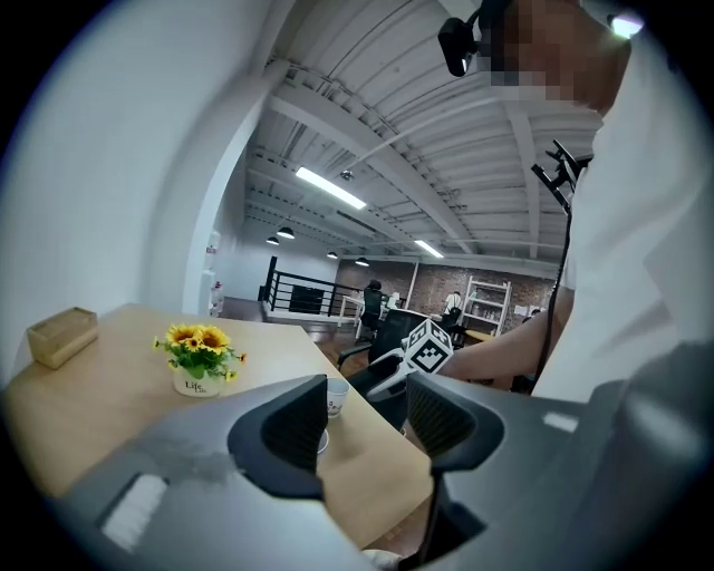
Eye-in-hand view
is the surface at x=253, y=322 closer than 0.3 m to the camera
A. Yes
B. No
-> B
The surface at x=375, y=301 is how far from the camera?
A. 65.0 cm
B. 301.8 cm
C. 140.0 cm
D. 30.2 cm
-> B
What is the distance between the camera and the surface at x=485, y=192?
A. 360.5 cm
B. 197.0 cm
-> B
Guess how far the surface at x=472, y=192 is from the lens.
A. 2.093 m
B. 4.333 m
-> A
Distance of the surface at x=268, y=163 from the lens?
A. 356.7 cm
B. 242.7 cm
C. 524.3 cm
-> B
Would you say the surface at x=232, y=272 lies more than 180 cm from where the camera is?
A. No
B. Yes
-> B
